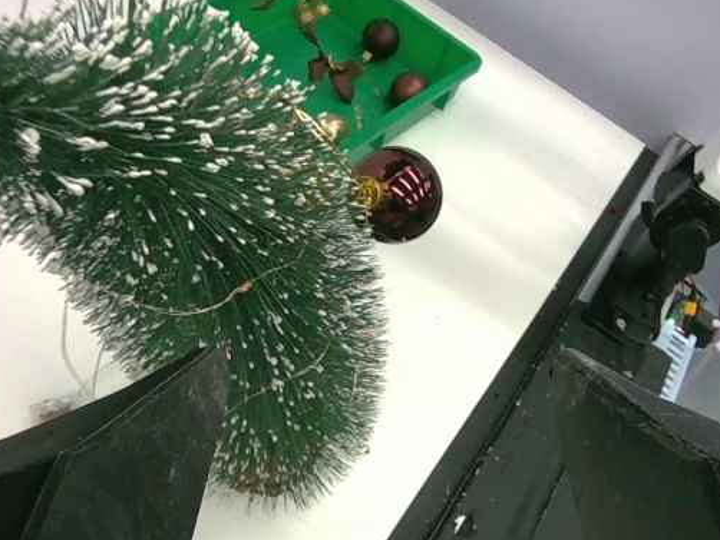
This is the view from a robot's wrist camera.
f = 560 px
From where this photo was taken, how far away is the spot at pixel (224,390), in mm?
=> Approximately 148 mm.
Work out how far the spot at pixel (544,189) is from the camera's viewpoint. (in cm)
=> That's 66.0 cm.
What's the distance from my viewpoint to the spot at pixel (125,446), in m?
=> 0.094 m from the camera.
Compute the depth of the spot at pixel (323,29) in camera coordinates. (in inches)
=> Approximately 28.8 in.
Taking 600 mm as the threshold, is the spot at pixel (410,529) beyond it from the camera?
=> no
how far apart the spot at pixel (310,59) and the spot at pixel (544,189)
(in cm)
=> Around 32.1 cm.
